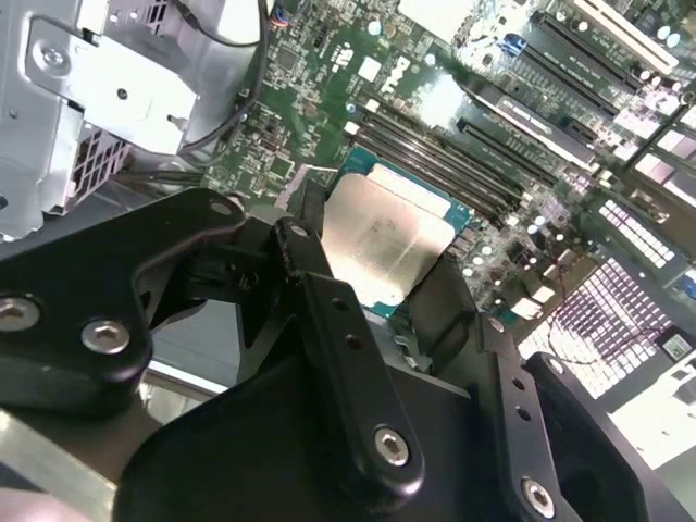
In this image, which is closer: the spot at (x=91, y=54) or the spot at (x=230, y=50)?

the spot at (x=91, y=54)

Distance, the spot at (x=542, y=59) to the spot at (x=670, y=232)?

~14.3 cm

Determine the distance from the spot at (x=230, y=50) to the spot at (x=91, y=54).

~10.7 cm

